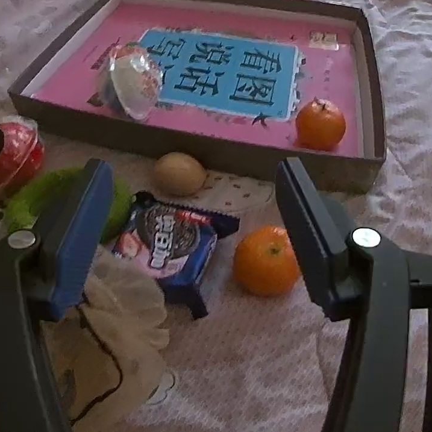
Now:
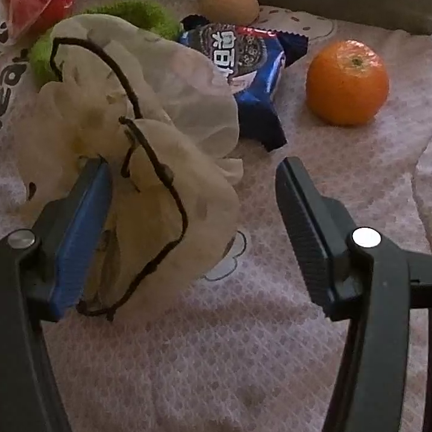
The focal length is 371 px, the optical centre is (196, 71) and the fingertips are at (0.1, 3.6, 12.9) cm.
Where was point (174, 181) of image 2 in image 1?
[113, 352]
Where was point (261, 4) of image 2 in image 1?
[208, 170]
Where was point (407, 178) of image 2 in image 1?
[313, 338]
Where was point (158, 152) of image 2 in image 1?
[101, 334]
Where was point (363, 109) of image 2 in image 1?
[276, 287]
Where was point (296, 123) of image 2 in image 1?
[222, 292]
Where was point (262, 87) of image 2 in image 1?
[191, 272]
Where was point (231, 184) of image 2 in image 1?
[157, 350]
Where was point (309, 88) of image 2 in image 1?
[235, 263]
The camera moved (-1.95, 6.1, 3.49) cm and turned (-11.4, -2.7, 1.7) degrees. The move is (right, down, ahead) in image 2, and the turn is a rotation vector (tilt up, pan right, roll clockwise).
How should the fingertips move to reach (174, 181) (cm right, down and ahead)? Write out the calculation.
In image 1: (113, 352)
Lens distortion: too large to triangulate
Depth by eye: about 11.0 cm
Right of the camera = (x - centre x) * depth / focal length = (174 - 196) * 11.0 / 371 = -0.7 cm
Down from the camera = (y - centre y) * depth / focal length = (181 - 71) * 11.0 / 371 = 3.3 cm
Offset = (right, down, depth) - fingertips = (-0.7, 3.3, 11.0) - (0.1, 3.6, 12.9) = (-0.8, -0.3, -1.9) cm
Between the fingers? yes
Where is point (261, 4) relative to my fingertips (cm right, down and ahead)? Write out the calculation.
In image 1: (208, 170)
Lens distortion: small
Corrected for the turn = (208, 170) rotated by (11.4, 2.7, -1.7) degrees = (227, 93)
Disparity in y = 93 - 4 = 89 px
Pixels from centre = 93 - 71 = 22 px
Depth = (focal length * move down - pixels from centre * move ahead) / disparity = (371 * 6.1 - 22 * 3.49) / 89 = (2263.1 - 76.78) / 89 = 2186.32 / 89 = 24.6 cm
Right of the camera = (x - centre x) * depth / focal length = (261 - 196) * 24.6 / 371 = 4.3 cm
Down from the camera = (y - centre y) * depth / focal length = (4 - 71) * 24.6 / 371 = -4.4 cm
Offset = (right, down, depth) - fingertips = (4.3, -4.4, 24.6) - (0.1, 3.6, 12.9) = (4.2, -8.0, 11.7) cm
Between the fingers? no
